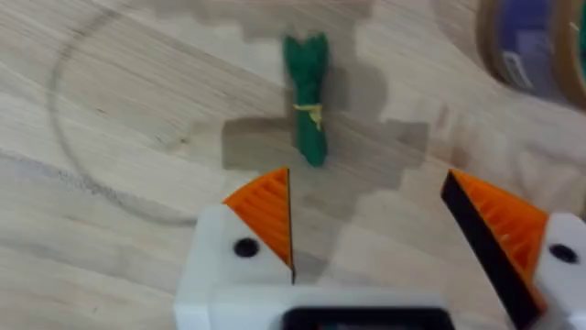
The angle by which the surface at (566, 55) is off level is 88°.
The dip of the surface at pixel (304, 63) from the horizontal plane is 25°.
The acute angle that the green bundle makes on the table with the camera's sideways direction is 90°.
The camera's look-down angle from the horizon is 71°.
